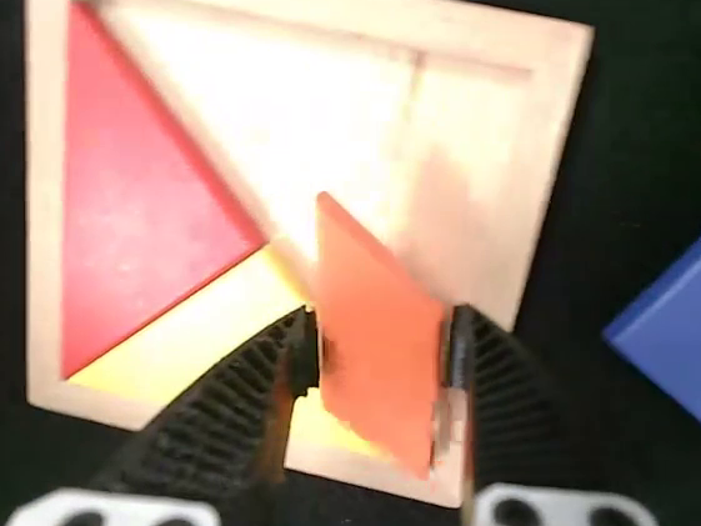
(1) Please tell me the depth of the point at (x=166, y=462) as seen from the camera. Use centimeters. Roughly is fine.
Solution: 9 centimeters.
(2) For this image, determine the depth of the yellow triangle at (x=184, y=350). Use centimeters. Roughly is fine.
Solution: 15 centimeters.
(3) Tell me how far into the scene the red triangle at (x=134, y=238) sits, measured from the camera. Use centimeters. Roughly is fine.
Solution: 14 centimeters.
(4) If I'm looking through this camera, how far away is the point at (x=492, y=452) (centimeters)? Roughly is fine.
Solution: 9 centimeters.
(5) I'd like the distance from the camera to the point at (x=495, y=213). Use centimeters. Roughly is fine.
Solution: 13 centimeters.
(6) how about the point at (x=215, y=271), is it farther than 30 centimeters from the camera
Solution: Nope.
